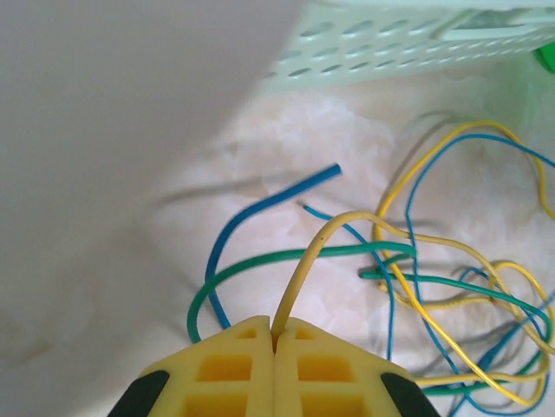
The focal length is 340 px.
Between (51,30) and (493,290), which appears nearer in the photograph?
(51,30)

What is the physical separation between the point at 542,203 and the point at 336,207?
0.17m

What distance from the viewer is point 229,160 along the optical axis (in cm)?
13.0

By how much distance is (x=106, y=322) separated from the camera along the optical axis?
0.10 m

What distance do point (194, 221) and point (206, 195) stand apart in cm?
1.1

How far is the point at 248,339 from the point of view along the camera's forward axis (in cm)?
7.8

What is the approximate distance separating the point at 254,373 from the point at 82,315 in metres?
0.07

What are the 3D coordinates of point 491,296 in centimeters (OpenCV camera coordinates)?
(12.3, 4.8, 18.8)

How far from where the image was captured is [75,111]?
10.8 cm

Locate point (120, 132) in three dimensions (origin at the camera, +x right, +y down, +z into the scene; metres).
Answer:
(-0.051, -0.026, 0.114)

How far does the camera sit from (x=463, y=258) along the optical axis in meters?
0.19

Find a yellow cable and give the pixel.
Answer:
(305, 261)

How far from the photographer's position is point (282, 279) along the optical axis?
0.14 meters

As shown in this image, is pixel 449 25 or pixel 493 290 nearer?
pixel 449 25

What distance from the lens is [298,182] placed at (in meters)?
0.14

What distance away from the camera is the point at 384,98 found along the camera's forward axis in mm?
172

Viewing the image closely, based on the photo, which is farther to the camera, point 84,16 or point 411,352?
point 411,352

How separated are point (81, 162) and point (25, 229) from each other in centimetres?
2.6
